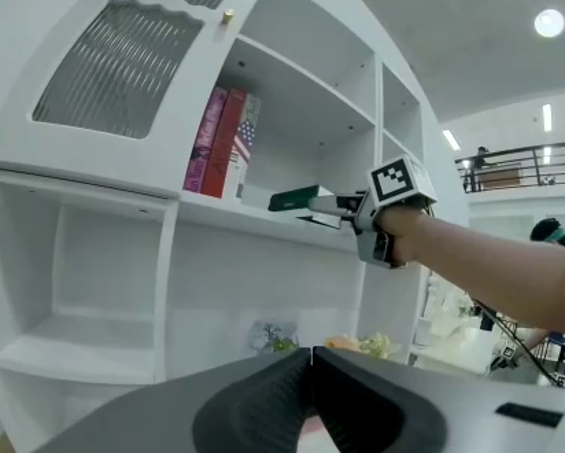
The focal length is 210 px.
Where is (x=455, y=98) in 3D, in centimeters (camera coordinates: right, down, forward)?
(363.8, -297.6, 328.4)

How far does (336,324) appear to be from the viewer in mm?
712

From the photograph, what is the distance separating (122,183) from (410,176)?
368 millimetres

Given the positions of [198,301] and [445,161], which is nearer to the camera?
[198,301]

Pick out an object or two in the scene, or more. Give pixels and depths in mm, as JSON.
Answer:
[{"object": "pack", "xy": [302, 198], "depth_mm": 411}]

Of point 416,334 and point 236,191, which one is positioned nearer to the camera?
point 236,191

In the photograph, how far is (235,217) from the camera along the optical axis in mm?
365

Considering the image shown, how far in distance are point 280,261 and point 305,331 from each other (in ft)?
0.862

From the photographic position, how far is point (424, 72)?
3460 mm

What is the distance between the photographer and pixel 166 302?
0.465m

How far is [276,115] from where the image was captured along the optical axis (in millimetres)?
544

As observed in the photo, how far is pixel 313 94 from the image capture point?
44.3cm

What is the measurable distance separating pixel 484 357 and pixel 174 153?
1595 millimetres

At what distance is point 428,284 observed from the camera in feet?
3.647

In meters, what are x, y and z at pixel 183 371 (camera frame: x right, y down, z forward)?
(-0.276, 0.371, 0.451)

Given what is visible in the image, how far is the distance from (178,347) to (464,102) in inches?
230.75

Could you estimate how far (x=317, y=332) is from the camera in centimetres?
66.5

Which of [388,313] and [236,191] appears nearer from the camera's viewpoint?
[236,191]
